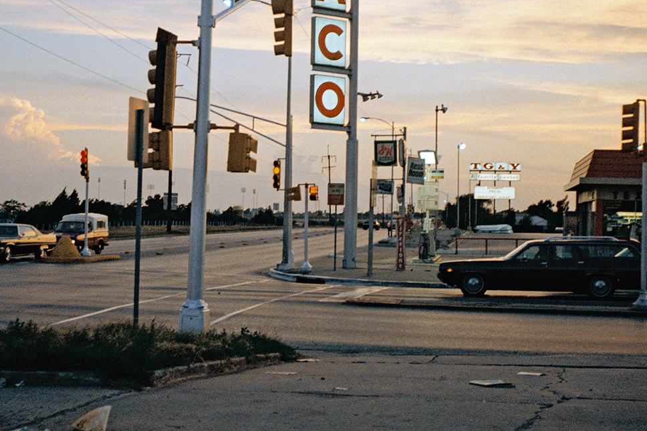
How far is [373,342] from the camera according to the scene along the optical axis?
1272 cm

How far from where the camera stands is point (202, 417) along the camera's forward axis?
6.80 m

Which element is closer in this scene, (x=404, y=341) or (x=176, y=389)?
(x=176, y=389)

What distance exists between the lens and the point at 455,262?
21.5 meters

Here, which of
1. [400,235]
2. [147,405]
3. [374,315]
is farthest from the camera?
[400,235]

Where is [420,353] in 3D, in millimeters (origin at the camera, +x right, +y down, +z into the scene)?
(1498, 2145, 11614)

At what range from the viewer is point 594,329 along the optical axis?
14815 mm

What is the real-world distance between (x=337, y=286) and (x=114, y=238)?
39.4 meters

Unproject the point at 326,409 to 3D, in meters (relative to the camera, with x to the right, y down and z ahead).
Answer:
(0.02, 1.89, 7.26)

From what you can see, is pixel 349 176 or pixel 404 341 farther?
pixel 349 176

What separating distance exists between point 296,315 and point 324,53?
18.2 metres

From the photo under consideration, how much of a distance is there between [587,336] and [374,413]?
26.0 ft

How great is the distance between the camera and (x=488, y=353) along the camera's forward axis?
11681mm

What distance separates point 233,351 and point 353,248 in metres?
23.1

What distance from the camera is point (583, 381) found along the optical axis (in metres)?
9.13

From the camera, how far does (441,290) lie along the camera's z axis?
23375 millimetres

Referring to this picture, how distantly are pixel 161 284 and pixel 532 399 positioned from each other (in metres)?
16.4

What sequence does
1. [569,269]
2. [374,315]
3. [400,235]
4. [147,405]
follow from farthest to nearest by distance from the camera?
[400,235]
[569,269]
[374,315]
[147,405]

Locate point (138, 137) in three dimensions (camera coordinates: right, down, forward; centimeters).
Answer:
(-279, -116, 1088)

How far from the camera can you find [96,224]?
1575 inches

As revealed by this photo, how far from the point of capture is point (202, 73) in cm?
1220

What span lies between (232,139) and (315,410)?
6720 millimetres
